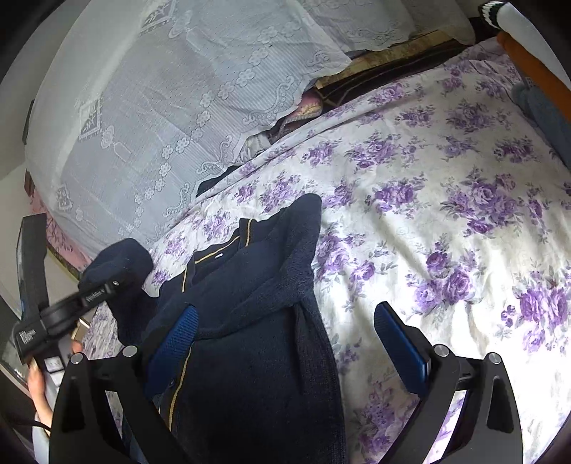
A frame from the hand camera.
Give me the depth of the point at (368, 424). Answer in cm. ~7.9 centimetres
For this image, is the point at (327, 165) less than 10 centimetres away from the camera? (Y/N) N
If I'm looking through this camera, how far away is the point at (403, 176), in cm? ~18.9 centimetres
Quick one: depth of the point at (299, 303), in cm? ~15.8 centimetres
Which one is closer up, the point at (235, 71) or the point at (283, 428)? the point at (283, 428)
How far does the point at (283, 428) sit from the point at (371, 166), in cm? ~26.0 centimetres
